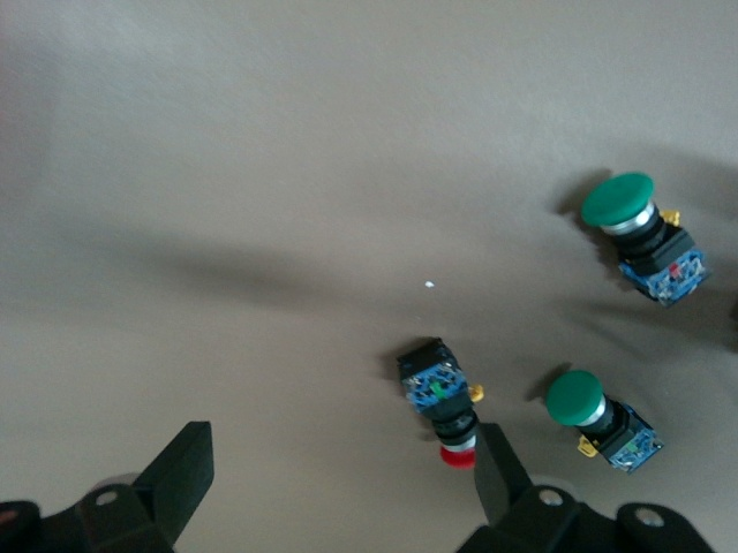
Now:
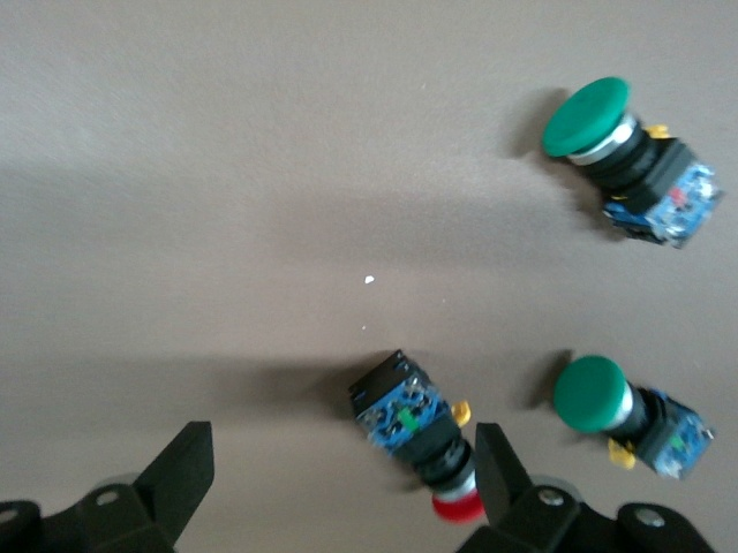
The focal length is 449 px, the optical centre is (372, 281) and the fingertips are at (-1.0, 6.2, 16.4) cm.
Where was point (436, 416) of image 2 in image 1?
[458, 391]
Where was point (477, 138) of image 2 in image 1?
[533, 197]
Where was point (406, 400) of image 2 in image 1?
[439, 376]
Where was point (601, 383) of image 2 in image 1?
[584, 392]
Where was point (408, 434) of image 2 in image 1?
[436, 399]
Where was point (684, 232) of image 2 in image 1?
[672, 296]
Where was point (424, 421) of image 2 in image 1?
[449, 393]
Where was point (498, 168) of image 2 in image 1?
[544, 221]
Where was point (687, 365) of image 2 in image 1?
[654, 392]
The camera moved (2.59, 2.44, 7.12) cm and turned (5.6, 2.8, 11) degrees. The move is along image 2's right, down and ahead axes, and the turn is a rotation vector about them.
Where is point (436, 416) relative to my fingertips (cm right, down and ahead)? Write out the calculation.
Match in image 1: (458, 391)
Lens distortion: small
Without the rotation = (458, 391) rotated by (-5.6, -2.8, -11) degrees = (462, 420)
Shift in x = 462 - 436 = 26 px
Pixels from centre = 462 - 372 = 90 px
Depth = (focal length · move right - pixels from centre · move ahead) / shift = (449 · 2.59 - 90 · 7.12) / 26 = (1162.91 - 640.8) / 26 = 522.11 / 26 = 20.1 cm
Right of the camera = (x - centre x) · depth / focal length = (436 - 372) · 20.1 / 449 = 2.9 cm
Down from the camera = (y - centre y) · depth / focal length = (416 - 281) · 20.1 / 449 = 6.0 cm
From the fingertips = (right, down, depth) - fingertips = (2.9, 6.0, 20.1) - (-1.0, 6.2, 16.4) = (3.9, -0.2, 3.7) cm
Between the fingers? no
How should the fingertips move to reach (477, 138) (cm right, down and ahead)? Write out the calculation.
Match in image 1: (533, 197)
Lens distortion: small
Without the rotation = (533, 197) rotated by (-5.6, -2.8, -11) degrees = (492, 216)
Shift in y = 216 - 138 = 78 px
Pixels from centre = 216 - 281 = -65 px
Depth = (focal length · move down - pixels from centre · move ahead) / shift = (449 · 2.44 - (-65) · 7.12) / 78 = (1095.56 - (-462.8)) / 78 = 1558.36 / 78 = 20.0 cm
Right of the camera = (x - centre x) · depth / focal length = (477 - 372) · 20.0 / 449 = 4.7 cm
Down from the camera = (y - centre y) · depth / focal length = (138 - 281) · 20.0 / 449 = -6.4 cm
From the fingertips = (right, down, depth) - fingertips = (4.7, -6.4, 20.0) - (-1.0, 6.2, 16.4) = (5.7, -12.6, 3.6) cm
Between the fingers? no
